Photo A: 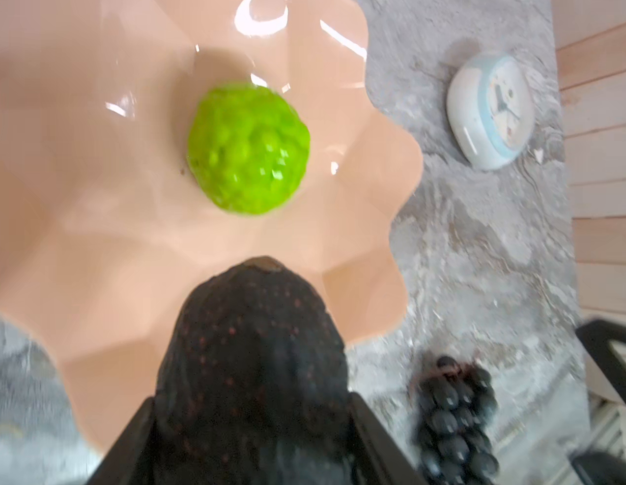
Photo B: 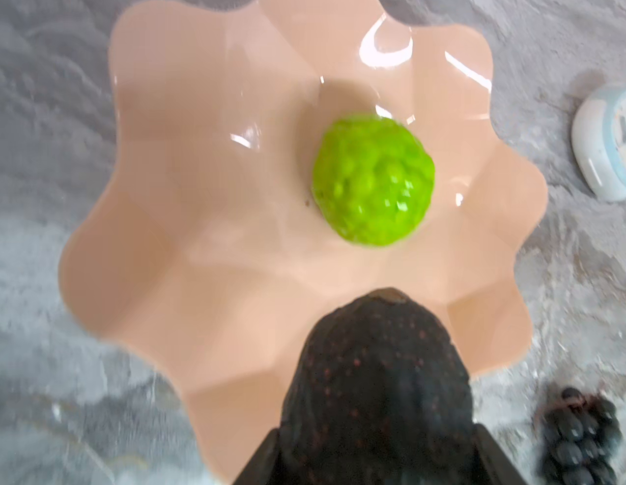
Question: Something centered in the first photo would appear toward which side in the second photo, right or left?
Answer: right

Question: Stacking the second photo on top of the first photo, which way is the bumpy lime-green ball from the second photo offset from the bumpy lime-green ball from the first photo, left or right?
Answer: right

